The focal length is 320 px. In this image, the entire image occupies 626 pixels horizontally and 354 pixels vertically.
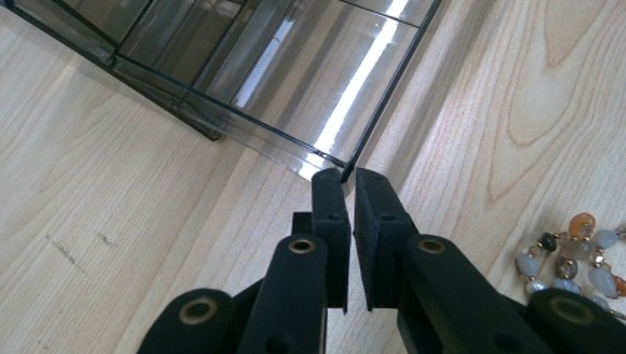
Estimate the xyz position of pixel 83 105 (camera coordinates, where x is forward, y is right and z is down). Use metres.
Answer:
(0.210, -0.152, -0.047)

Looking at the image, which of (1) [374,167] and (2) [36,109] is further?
(2) [36,109]

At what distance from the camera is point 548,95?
0.478ft

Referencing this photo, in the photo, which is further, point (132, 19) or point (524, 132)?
point (524, 132)

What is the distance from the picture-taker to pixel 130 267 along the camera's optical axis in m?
0.172

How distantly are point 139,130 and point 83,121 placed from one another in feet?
0.151

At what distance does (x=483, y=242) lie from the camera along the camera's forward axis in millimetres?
137

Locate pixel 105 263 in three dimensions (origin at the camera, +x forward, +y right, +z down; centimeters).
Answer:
(17.7, -11.6, 4.8)

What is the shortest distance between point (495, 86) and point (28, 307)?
27.7 centimetres

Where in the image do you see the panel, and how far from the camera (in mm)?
[318,89], 173 mm

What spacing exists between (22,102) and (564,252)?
32.9 cm

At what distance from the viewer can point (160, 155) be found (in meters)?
0.186

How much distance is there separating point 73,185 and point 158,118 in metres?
0.068

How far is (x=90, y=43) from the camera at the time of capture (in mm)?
103

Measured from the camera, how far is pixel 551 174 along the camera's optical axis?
137mm

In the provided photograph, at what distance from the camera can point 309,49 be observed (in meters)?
0.181

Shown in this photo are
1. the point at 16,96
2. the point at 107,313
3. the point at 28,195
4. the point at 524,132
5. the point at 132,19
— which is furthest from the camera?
the point at 16,96

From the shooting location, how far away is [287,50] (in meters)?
0.184
